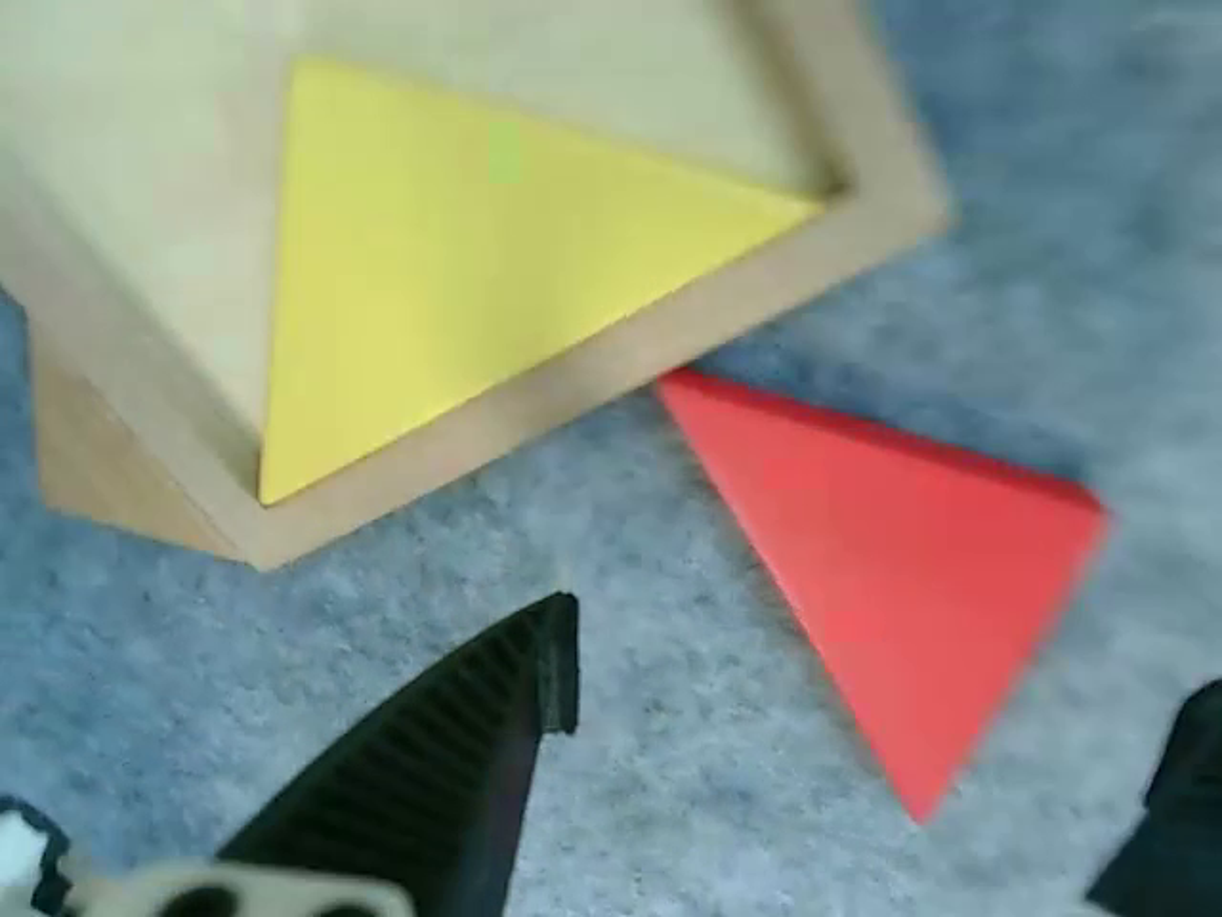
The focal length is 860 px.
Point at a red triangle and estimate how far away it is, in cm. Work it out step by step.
Position in the image: (923, 558)
Edges: (789, 601), (1012, 467)
Size in the image = √((1012 - 789)² + (601 - 467)²) = 260 px
Real size ≈ 4.0 cm
Depth = focal length × real size / size in the image = 860 × 4.0 / 260 = 13.2 cm
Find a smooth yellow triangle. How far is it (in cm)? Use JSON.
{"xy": [464, 237], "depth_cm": 11.8}
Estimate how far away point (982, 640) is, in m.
0.14
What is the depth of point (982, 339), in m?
0.13
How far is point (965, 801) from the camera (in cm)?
16.4
